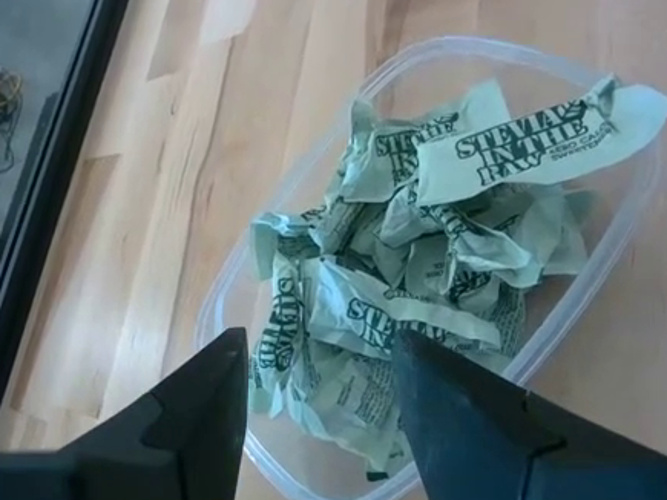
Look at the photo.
What's the camera depth reading for pixel (603, 365), in meters?
0.156
how much behind pixel (630, 273) is pixel (187, 183)
Measure in meters.
0.111
Okay, pixel (175, 46) versus pixel (272, 269): which one's closer to the camera?
pixel (272, 269)
Does pixel (77, 97) lie farther from the camera than pixel (381, 348)?
yes
